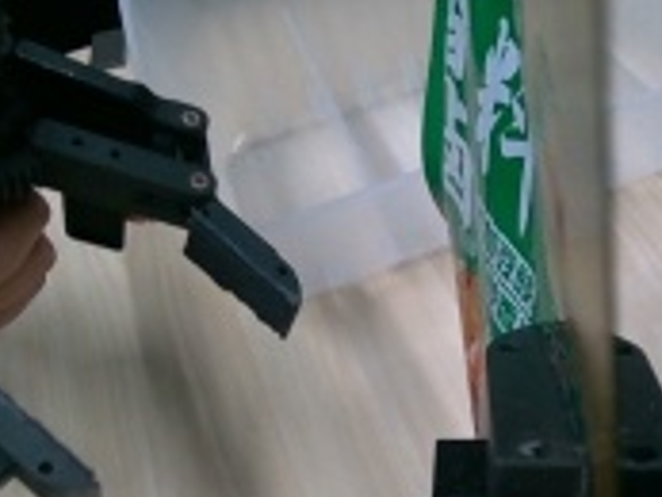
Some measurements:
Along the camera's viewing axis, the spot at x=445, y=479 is 3.5in out.
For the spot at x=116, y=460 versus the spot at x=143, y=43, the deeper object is the spot at x=143, y=43.
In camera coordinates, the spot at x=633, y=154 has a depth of 13.4in.
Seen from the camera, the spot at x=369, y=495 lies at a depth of 11.0in.
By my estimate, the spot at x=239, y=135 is 17.3in from the camera.
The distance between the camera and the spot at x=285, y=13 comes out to 16.2in.
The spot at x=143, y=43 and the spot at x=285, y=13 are 3.0in apart.
